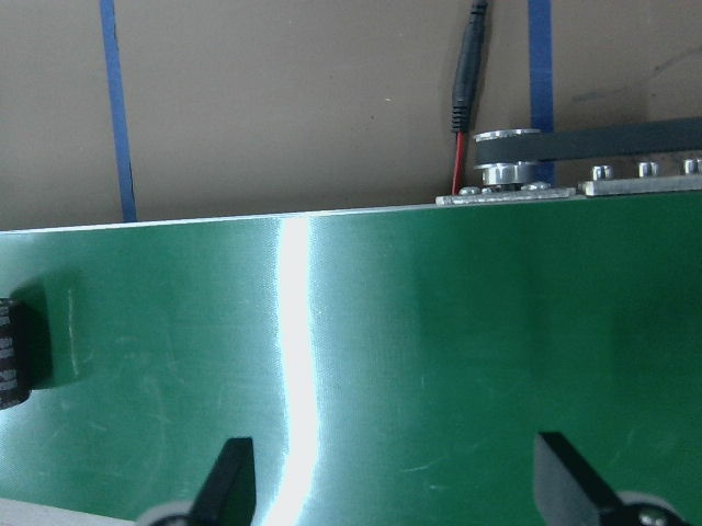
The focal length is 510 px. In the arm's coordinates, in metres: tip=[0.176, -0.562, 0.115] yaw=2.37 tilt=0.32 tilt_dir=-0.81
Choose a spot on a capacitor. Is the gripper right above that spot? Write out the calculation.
Capacitor: pixel (13, 356)
Going straight down, the gripper lands at: (420, 401)
Gap right in the image ≈ -0.202 m
Gap up in the image ≈ 0.007 m
Image right, in the arm's axes = (cos(yaw), sin(yaw)) = (cos(2.37), sin(2.37)) = (-0.717, 0.697)
Image up, in the arm's axes = (-sin(yaw), cos(yaw)) = (-0.697, -0.717)
Move = gap right · image right + gap up · image up = -0.202 · (-0.717, 0.697) + 0.007 · (-0.697, -0.717) = (0.140, -0.146) m
Target = tip + move = (0.176, -0.562) + (0.140, -0.146) = (0.316, -0.708) m
Length of the move = √(0.140² + (-0.146)²) = 0.202 m
Lined up (within 0.02 m)? 0.202 ≥ 0.02, so no
